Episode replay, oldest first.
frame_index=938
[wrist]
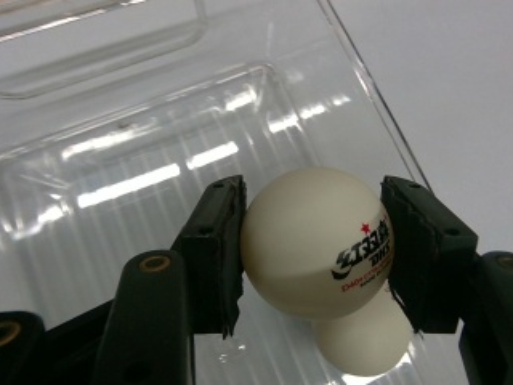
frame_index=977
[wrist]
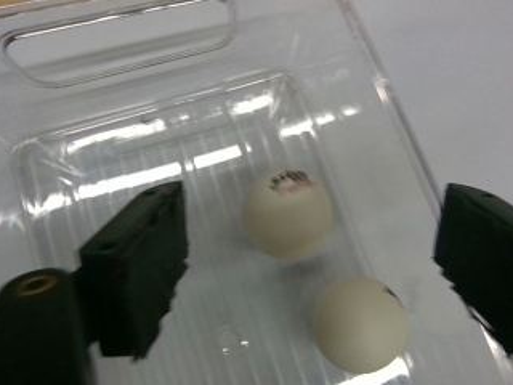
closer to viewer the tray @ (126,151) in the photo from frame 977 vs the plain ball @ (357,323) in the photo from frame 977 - the plain ball
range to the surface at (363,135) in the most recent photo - 18.9 cm
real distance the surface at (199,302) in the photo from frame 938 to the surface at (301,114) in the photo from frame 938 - 12.8 cm
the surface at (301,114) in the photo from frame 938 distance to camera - 18.2 cm
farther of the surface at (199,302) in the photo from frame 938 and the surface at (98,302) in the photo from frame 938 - the surface at (98,302) in the photo from frame 938
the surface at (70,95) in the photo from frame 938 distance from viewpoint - 18.2 cm
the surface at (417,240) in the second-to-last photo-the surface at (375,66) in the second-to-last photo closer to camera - the surface at (417,240) in the second-to-last photo
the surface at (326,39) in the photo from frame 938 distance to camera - 19.1 cm
